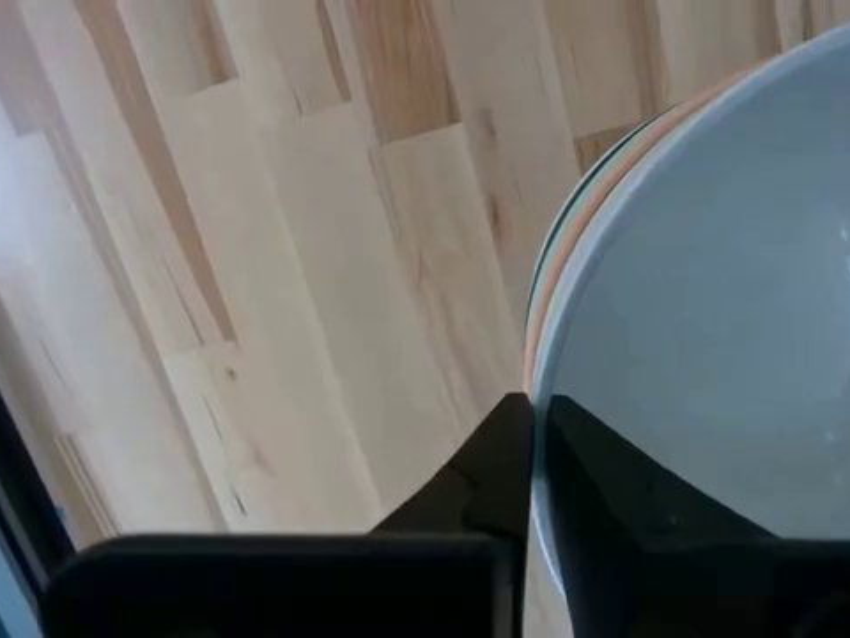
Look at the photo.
(1) Along the approach direction, how far is the white bowl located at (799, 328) past the fingertips?
[A] 3.6 cm
[B] 7.9 cm
[C] 17.3 cm
[D] 1.6 cm
Solution: A
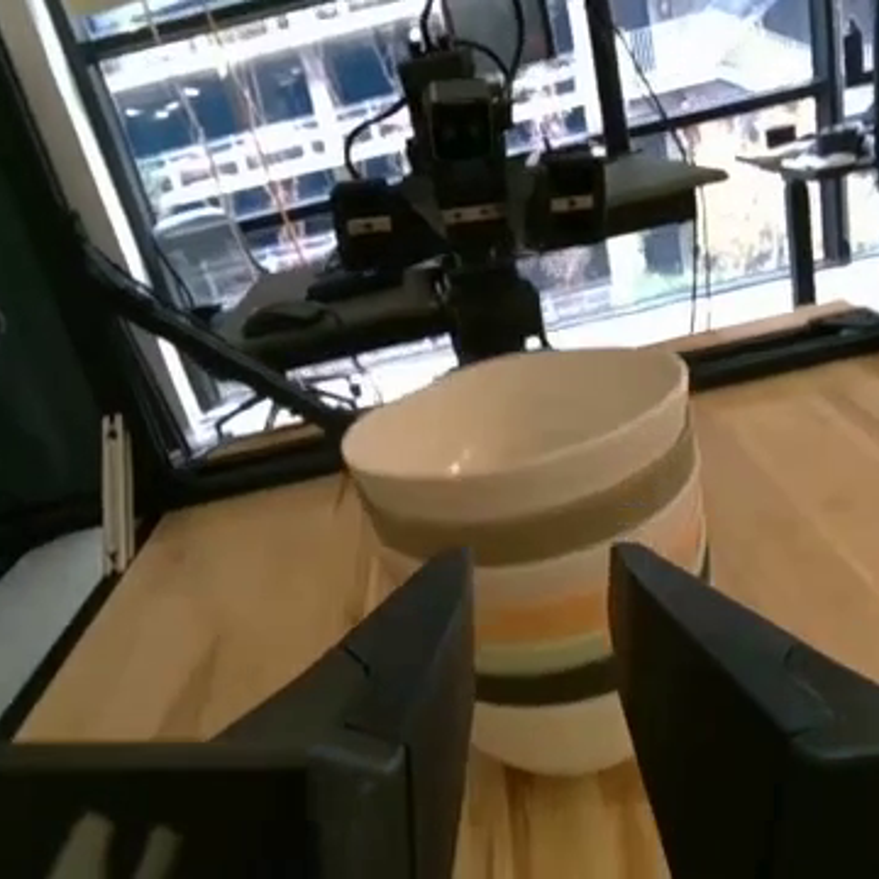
(2) Along the approach direction, how far is the top white bowl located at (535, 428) past the fingertips?
[A] 28.8 cm
[B] 63.5 cm
[C] 42.8 cm
Solution: A
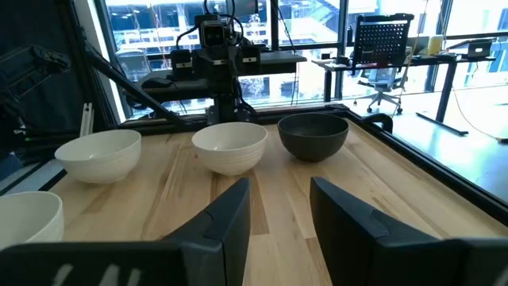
(3) Along the approach direction, how far is the black bowl located at (320, 141) past the fingertips?
[A] 18.5 cm
[B] 37.0 cm
Solution: B
